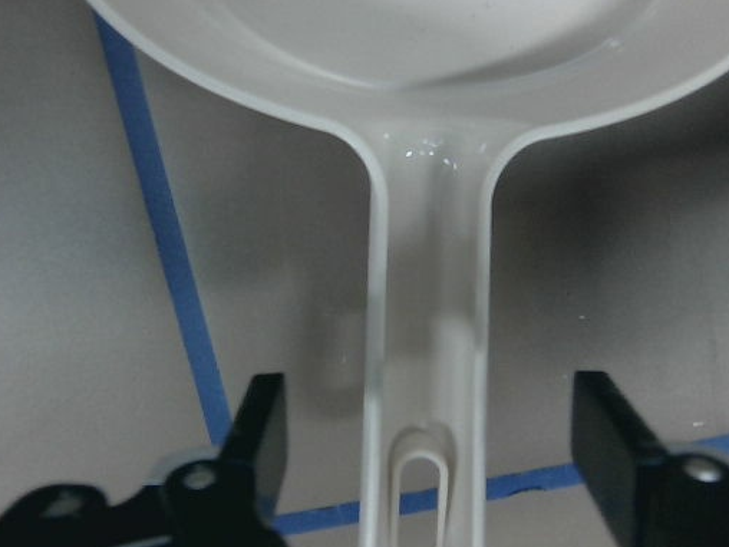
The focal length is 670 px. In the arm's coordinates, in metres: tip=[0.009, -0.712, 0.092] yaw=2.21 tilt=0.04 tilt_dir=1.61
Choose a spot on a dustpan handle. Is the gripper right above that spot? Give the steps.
Dustpan handle: pixel (431, 323)
Where the gripper would land: (427, 371)
Gap right in the image ~ 0.002 m
Gap up in the image ~ 0.011 m
Image right, in the arm's axes = (cos(yaw), sin(yaw)) = (cos(2.21), sin(2.21)) = (-0.597, 0.803)
Image up, in the arm's axes = (-sin(yaw), cos(yaw)) = (-0.803, -0.597)
Move = gap right * image right + gap up * image up = 0.002 * (-0.597, 0.803) + 0.011 * (-0.803, -0.597) = (-0.010, -0.005) m
New position = tip + move = (0.009, -0.712) + (-0.010, -0.005) = (-0.001, -0.717) m
Distance to move = sqrt((-0.010)**2 + (-0.005)**2) = 0.011 m
Lined up (within 0.02 m)? 0.011 < 0.02, so yes
